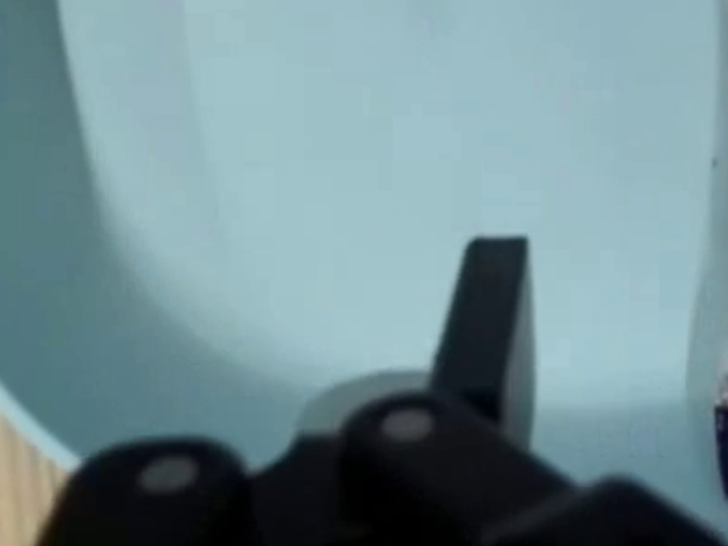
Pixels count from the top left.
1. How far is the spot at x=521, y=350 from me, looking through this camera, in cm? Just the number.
13.5
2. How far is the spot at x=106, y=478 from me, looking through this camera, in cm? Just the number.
11.4
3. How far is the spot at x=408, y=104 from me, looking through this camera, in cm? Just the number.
23.0
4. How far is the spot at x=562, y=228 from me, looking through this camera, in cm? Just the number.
23.0
